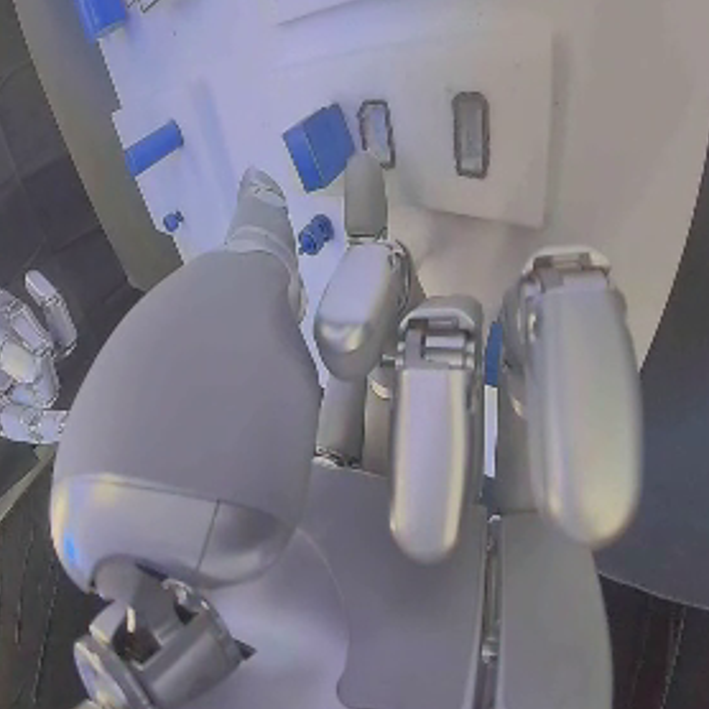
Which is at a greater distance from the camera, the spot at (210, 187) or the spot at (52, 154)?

The spot at (52, 154)

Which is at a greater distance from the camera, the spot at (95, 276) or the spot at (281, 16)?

The spot at (95, 276)

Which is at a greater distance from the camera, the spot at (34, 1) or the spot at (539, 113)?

The spot at (34, 1)

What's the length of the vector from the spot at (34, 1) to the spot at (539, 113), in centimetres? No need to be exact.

56cm

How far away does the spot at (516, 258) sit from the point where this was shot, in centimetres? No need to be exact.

13cm

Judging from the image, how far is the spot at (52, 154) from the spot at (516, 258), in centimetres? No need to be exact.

115cm

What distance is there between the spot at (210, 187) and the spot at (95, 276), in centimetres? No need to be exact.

112cm

